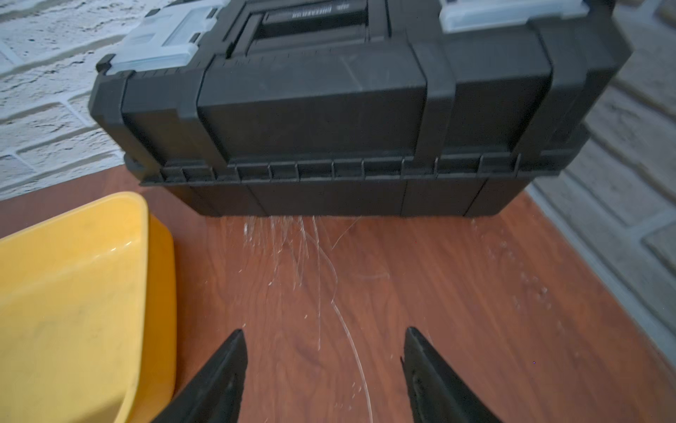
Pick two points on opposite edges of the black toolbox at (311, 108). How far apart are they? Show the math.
Actual span ~ 37.5 cm
Edge pixels: (89, 108), (589, 108)
Span in the image = 589 - 89 = 500 px
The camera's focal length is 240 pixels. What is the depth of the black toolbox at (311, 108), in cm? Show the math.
Distance = focal length * actual span / span in the image = 240 * 37.5 / 500 = 18.0 cm
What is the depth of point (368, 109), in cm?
16.8
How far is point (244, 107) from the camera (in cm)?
17.6
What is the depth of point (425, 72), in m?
0.153
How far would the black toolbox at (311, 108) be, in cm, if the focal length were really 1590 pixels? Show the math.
Distance = focal length * actual span / span in the image = 1590 * 37.5 / 500 = 119.2 cm
